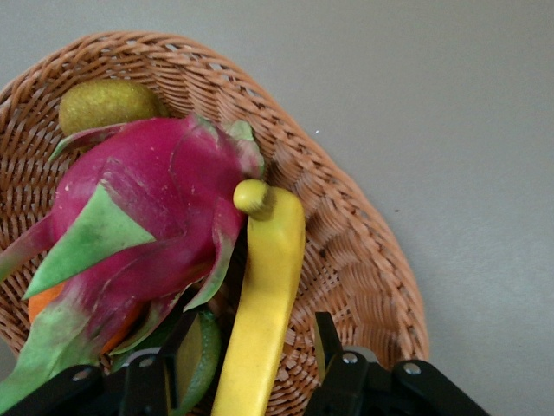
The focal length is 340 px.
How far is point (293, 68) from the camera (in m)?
0.27
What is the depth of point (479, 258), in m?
0.24
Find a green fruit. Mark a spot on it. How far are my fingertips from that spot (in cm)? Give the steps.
Where the fingertips would meet: pixel (257, 331), depth: about 16.4 cm
Green fruit: pixel (97, 103), depth: about 20.8 cm
Ahead = object depth - fingertip depth = 20.8 - 16.4 = 4.4 cm
Right of the fingertips: about -10.3 cm
Down from the fingertips: about -12.6 cm
Total distance = sqrt(ahead^2 + right^2 + down^2) = sqrt(4.4^2 + (-10.3)^2 + (-12.6)^2) = 16.9 cm
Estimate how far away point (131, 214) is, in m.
0.15
